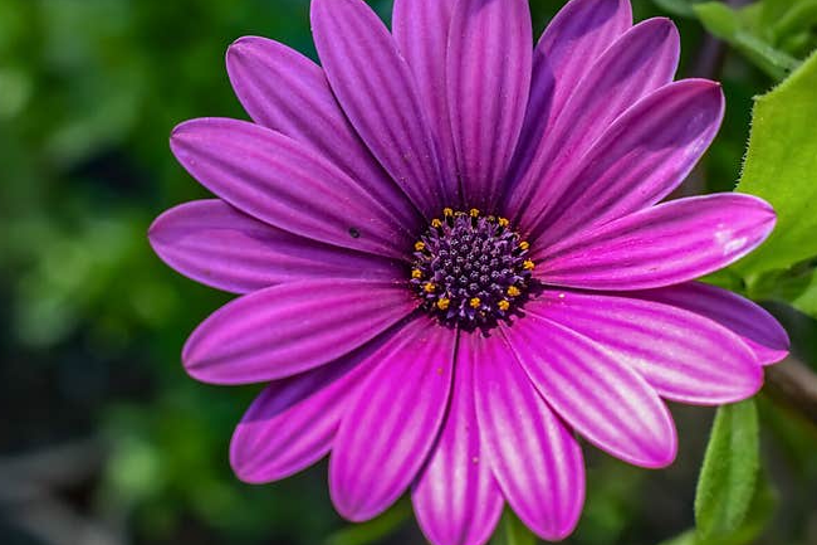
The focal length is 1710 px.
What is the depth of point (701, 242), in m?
0.152
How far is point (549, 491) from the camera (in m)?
0.150
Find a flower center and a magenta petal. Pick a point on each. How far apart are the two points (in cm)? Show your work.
Flower center: at (470, 268), depth ≈ 16.9 cm
Magenta petal: at (488, 74), depth ≈ 15.9 cm
Gap across the image ≈ 1.8 cm
Depth gap = 16.9 - 15.9 = 1.0 cm
Total distance = sqrt(gap across the image^2 + depth gap^2) = sqrt(1.8^2 + 1.0^2) = 2.1 cm
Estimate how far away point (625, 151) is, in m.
0.157
